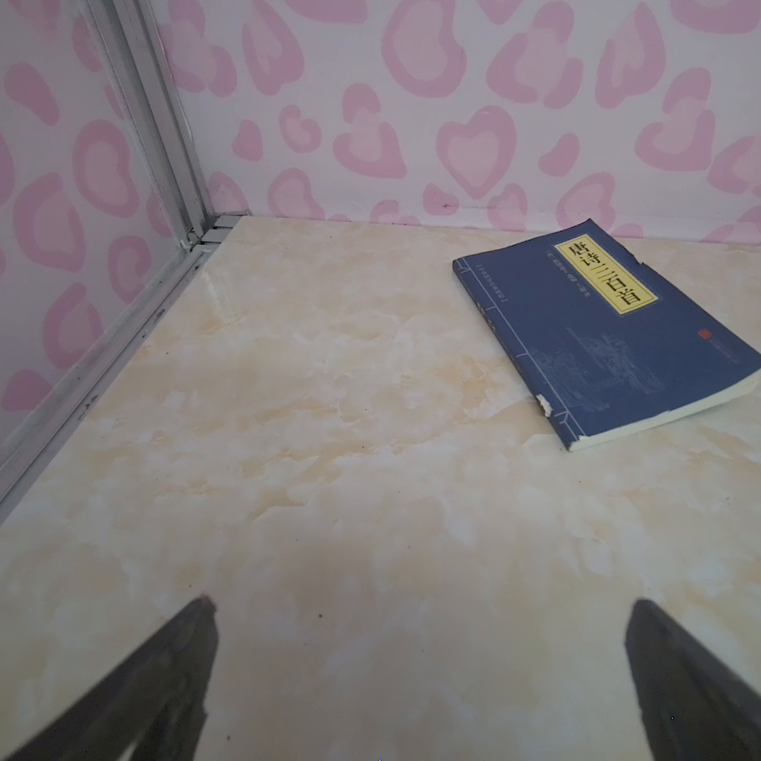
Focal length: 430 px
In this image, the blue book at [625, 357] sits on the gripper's right.
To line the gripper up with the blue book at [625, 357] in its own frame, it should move 0.137 m to the right and 0.024 m down.
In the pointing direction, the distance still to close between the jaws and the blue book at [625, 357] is 0.187 m.
